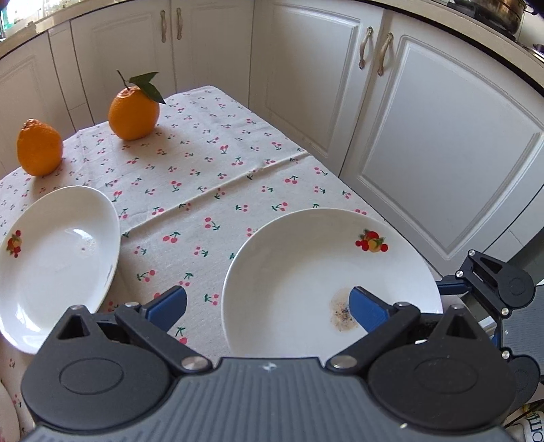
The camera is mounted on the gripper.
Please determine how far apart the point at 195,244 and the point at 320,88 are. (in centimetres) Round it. 81
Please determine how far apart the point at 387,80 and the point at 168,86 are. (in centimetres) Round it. 84
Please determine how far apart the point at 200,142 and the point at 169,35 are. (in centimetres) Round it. 78
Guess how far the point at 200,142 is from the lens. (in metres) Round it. 0.33
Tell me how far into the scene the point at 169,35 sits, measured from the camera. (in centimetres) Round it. 71
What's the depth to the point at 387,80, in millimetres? 582
